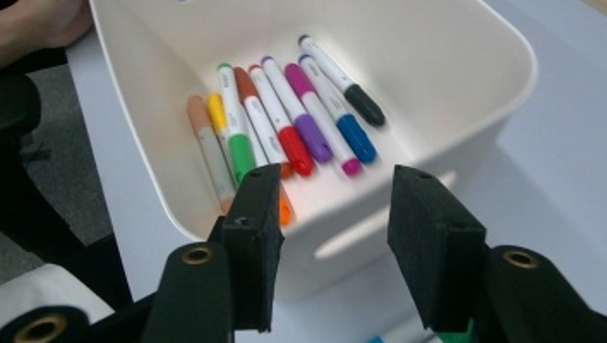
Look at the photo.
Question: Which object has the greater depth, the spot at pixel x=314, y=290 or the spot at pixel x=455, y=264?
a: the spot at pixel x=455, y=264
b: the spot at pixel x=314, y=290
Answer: b

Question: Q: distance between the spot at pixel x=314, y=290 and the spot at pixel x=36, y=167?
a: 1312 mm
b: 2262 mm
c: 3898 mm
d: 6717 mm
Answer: a

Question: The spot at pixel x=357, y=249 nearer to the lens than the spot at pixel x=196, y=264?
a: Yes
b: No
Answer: b

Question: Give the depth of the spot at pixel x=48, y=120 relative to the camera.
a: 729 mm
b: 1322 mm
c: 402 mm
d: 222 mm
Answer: b

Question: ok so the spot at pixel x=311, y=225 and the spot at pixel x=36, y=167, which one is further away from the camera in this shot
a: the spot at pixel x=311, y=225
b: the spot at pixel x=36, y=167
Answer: b

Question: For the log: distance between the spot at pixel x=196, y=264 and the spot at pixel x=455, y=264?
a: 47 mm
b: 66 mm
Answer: a

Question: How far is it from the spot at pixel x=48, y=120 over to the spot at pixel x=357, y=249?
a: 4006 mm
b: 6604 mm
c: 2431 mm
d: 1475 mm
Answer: d

